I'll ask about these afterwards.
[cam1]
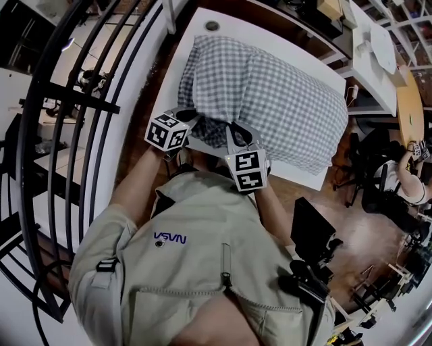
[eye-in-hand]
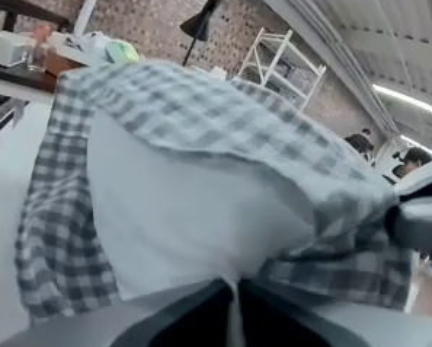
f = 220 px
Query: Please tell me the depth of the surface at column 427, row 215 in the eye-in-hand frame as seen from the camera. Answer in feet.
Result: 0.3 feet
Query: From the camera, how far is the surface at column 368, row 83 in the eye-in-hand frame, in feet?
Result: 11.9 feet
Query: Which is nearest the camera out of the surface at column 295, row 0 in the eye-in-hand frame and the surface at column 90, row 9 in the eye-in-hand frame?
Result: The surface at column 90, row 9 in the eye-in-hand frame
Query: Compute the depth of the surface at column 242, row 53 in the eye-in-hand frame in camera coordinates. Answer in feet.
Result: 9.8 feet
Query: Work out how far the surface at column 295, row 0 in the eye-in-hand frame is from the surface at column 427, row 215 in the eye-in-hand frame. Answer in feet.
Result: 11.9 feet
